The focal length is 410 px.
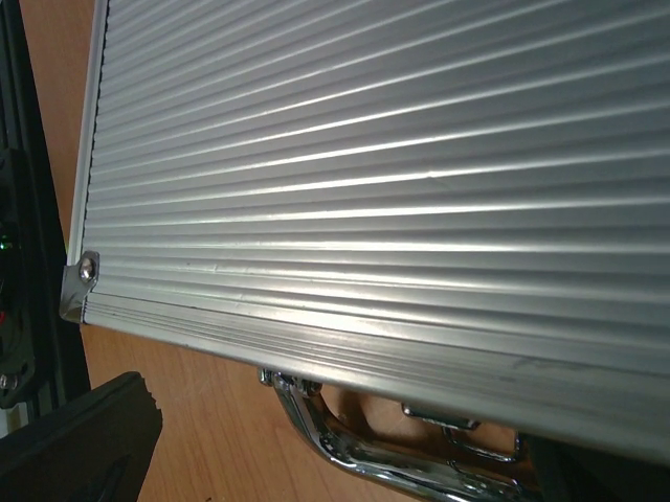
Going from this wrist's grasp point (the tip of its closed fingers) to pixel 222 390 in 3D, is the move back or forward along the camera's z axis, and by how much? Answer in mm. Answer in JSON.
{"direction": "forward", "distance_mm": 70}

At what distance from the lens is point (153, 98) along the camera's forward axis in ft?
0.337

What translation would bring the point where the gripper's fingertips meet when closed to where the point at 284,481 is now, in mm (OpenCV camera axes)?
(-19, 47, 47)

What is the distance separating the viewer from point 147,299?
0.092m

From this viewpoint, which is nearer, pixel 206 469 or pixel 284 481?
pixel 284 481

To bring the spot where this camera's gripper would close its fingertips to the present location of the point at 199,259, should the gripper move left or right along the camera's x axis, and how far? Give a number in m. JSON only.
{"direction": "left", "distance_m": 0.029}

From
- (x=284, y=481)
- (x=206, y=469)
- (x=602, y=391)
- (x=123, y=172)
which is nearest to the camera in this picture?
(x=602, y=391)

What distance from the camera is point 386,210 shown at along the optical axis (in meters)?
0.063

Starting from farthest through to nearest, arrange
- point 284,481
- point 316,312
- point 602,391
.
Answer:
point 284,481, point 316,312, point 602,391

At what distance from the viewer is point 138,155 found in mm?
103

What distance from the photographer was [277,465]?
0.145 m

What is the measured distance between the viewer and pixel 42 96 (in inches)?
12.57

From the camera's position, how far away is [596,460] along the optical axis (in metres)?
0.068

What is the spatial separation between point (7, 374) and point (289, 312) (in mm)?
308

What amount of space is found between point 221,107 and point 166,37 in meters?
0.034

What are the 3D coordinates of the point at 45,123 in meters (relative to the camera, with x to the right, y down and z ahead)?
(-0.222, -0.097, 0.310)

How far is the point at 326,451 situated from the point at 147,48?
0.122 m

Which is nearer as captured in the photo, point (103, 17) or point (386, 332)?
point (386, 332)

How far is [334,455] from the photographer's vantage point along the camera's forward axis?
11.8cm

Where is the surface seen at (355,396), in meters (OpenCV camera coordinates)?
(0.006, 0.046, 0.129)

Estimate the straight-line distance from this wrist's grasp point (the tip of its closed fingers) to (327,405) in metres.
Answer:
0.044

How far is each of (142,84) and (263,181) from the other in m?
0.056

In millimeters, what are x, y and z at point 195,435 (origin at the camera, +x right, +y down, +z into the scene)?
(-60, 79, 173)

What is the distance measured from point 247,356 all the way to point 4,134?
0.441 metres

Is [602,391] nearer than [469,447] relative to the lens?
Yes

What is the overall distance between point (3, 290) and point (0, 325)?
0.093 feet

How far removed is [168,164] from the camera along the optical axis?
3.74 inches
